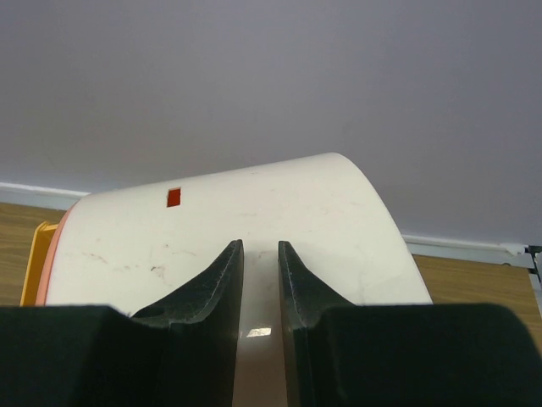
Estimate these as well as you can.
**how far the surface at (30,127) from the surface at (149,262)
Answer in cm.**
Around 35.5 centimeters

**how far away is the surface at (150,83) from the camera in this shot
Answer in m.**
Around 0.317 meters

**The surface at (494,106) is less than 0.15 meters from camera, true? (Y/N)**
N

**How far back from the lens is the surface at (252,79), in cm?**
Around 29.8 centimeters

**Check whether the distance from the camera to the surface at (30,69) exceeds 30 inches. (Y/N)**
N

